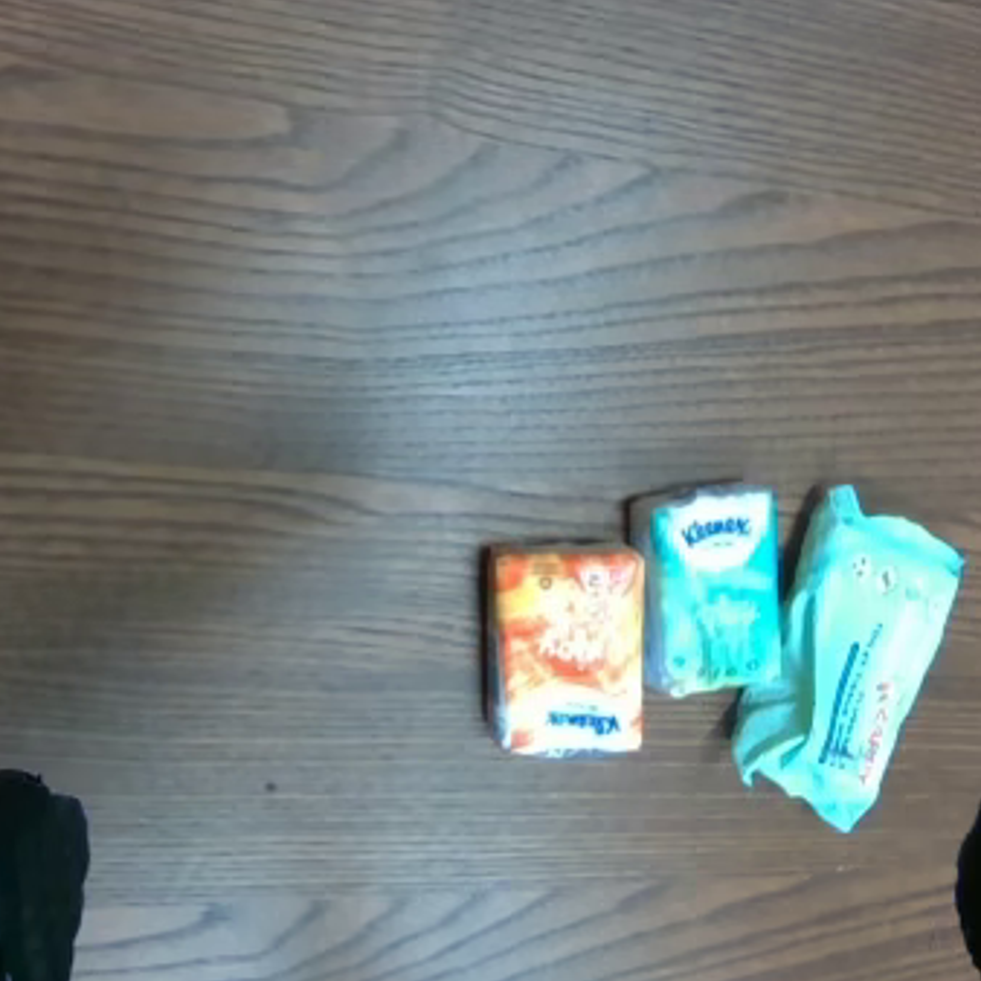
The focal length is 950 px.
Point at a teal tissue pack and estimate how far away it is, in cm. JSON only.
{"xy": [700, 526], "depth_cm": 34.0}
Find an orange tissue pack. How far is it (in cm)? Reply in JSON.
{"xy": [564, 593], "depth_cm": 32.8}
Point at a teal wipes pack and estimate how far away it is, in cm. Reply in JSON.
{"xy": [880, 573], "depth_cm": 36.8}
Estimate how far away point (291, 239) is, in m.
0.32
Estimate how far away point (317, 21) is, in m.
0.31
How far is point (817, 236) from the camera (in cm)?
36.6
